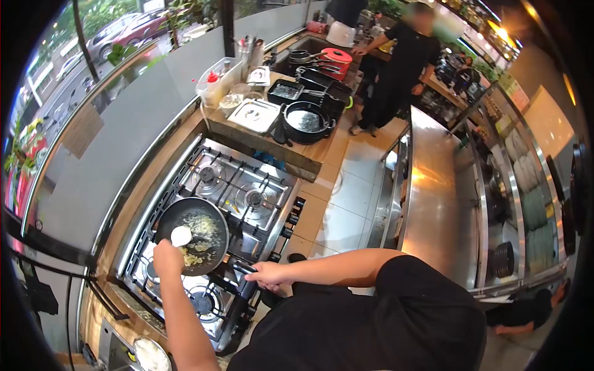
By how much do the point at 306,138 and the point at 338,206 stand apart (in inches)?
40.21

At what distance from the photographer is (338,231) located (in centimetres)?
153.2

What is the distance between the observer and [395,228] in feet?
3.80

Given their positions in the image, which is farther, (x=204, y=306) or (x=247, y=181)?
(x=247, y=181)

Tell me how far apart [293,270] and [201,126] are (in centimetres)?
75.2

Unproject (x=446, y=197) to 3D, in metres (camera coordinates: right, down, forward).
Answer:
(1.033, 0.065, 1.000)

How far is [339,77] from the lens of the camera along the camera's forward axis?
1.34 m

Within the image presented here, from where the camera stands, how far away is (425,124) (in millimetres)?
1401

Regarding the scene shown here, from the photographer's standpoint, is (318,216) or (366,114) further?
(366,114)

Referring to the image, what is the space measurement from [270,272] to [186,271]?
12.78 inches

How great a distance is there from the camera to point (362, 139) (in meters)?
2.00

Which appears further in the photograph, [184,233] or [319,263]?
[184,233]

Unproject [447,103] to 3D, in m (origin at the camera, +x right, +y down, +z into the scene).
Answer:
(2.288, -1.265, 1.958)

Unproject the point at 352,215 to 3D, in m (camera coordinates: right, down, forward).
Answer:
(0.511, 0.249, 1.637)

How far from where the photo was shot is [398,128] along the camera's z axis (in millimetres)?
2201

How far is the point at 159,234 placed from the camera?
1.798 ft

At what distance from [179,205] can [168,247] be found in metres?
0.26

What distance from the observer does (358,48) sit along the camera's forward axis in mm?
1452

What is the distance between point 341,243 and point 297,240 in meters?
0.36

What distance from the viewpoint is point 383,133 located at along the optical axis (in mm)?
2082

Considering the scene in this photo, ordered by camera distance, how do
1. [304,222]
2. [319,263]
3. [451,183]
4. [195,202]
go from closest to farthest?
[319,263] → [195,202] → [451,183] → [304,222]

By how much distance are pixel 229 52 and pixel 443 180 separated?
1.56 m

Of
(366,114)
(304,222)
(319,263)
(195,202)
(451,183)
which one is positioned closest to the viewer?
(319,263)
